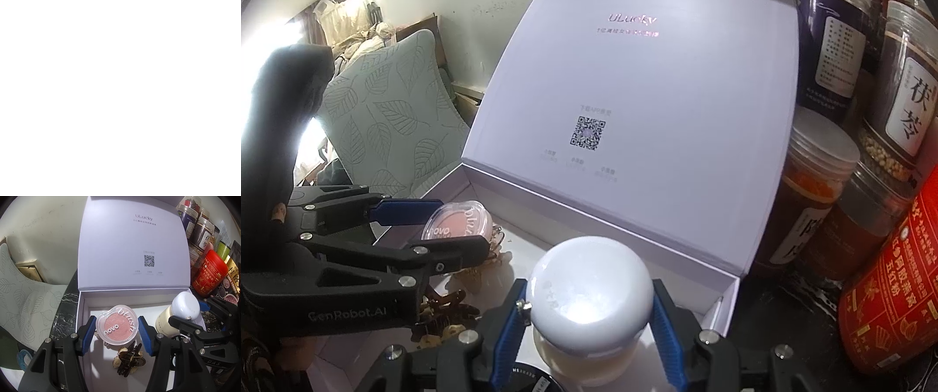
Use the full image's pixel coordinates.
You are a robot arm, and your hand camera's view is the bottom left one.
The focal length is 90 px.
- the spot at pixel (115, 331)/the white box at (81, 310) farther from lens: the white box at (81, 310)
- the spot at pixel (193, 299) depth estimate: 10.6 centimeters
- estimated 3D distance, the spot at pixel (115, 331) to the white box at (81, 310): 5.9 centimeters
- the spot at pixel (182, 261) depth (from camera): 14.8 centimeters
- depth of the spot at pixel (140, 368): 11.8 centimeters
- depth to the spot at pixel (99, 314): 17.2 centimeters
